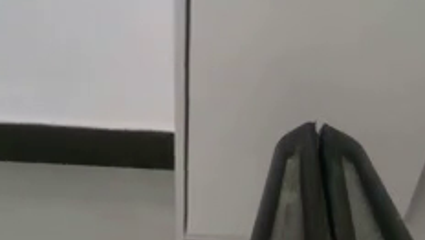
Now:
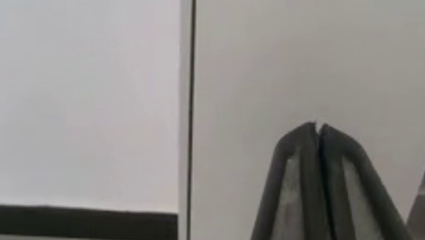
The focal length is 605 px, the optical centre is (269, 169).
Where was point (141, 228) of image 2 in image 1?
[137, 150]
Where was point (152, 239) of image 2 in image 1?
[148, 164]
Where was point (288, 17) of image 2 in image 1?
out of view
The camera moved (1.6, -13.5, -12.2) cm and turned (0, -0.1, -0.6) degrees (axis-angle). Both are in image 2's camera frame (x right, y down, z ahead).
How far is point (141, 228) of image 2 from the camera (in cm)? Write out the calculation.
Same point in image 1: (137, 150)
Lens distortion: small
Corrected for the turn = (137, 150) rotated by (0, 0.1, 0.6) degrees = (138, 149)
Shift in y = 149 - 228 = -79 px
Pixels from centre = 149 - 169 = -20 px
Depth = (focal length * move down - pixels from centre * move ahead) / shift = (605 * (-13.5) - (-20) * (-12.2)) / (-79) = (-8167.5 - 244) / (-79) = -8411.5 / (-79) = 106.5 cm
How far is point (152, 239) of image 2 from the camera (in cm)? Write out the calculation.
Same point in image 1: (148, 164)
Lens distortion: small
Corrected for the turn = (148, 164) rotated by (0, 0.1, 0.6) degrees = (149, 163)
Shift in y = 163 - 239 = -76 px
Pixels from centre = 163 - 169 = -6 px
Depth = (focal length * move down - pixels from centre * move ahead) / shift = (605 * (-13.5) - (-6) * (-12.2)) / (-76) = (-8167.5 - 73.2) / (-76) = -8240.7 / (-76) = 108.4 cm
